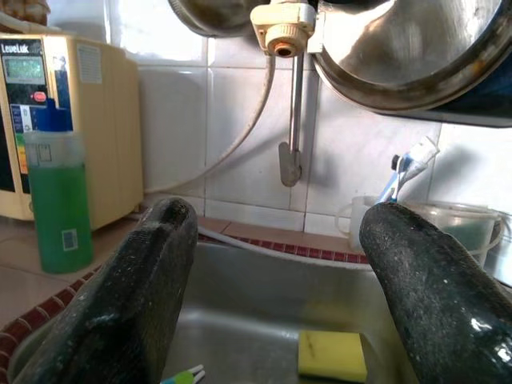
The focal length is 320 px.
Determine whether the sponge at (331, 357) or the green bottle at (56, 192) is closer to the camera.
Looks like the green bottle.
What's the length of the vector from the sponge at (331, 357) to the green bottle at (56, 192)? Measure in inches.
Straight line: 17 in.
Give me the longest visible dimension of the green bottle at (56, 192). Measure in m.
Somewhere around 0.21 m.
